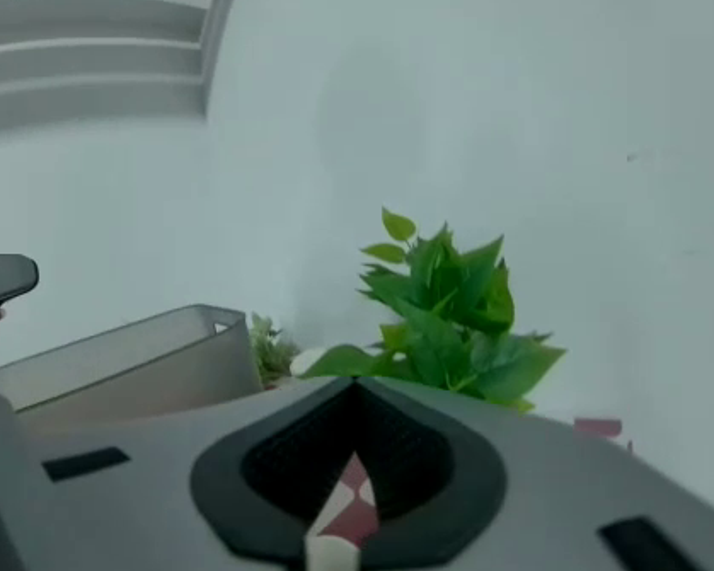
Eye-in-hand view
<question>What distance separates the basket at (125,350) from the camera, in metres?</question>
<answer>I'd say 0.32 m.</answer>
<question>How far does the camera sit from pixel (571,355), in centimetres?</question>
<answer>It's roughly 27 cm from the lens.</answer>
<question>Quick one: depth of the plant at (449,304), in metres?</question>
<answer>Roughly 0.23 m.</answer>
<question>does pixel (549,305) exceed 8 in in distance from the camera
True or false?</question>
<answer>true</answer>
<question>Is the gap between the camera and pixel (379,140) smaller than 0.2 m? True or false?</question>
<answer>false</answer>
